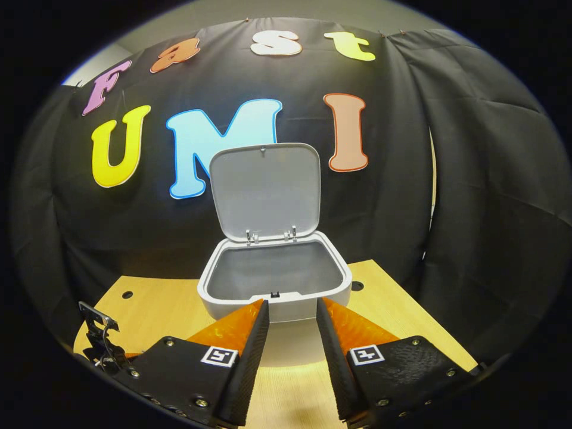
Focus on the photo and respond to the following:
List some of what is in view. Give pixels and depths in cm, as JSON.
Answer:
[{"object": "open bin", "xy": [275, 283], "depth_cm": 39.6}]

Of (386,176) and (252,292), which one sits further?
(386,176)

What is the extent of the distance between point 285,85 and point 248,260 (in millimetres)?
553

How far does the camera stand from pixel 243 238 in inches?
14.28

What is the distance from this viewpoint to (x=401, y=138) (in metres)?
0.522

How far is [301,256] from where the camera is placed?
0.379 m

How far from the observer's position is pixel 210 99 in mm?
424

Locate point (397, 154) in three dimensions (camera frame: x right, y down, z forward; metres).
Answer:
(0.385, -0.242, 0.545)

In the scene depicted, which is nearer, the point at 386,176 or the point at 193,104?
the point at 193,104

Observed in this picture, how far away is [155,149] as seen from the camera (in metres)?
0.438

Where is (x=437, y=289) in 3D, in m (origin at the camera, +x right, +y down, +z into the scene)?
(0.571, 0.317, 0.490)

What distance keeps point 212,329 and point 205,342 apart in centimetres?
1.5

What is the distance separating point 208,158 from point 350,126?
0.432 meters

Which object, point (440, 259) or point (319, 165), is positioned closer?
point (319, 165)

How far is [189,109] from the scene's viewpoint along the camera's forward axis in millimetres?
422

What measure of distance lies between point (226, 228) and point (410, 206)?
0.608 metres

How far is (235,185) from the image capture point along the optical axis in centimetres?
31.4

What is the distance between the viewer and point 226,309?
0.193 metres
